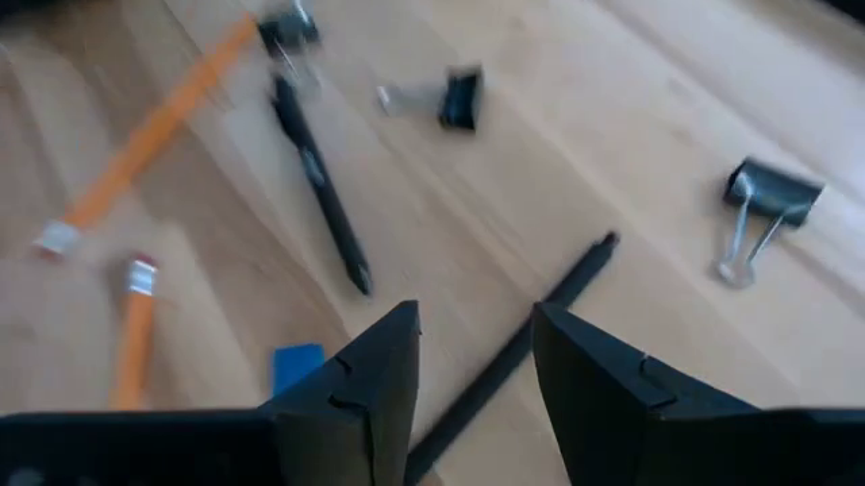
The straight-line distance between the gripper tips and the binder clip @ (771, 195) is 0.170 m.
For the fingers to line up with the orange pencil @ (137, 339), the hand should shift 0.148 m left.
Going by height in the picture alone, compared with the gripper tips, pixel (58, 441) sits lower.
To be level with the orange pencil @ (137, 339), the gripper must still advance 0.073 m.
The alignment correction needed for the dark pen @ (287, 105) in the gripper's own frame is 0.095 m left and 0.042 m up.
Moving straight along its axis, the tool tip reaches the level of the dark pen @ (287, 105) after 0.156 m.
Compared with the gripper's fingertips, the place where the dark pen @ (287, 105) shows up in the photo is higher.
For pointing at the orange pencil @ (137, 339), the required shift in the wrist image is down.
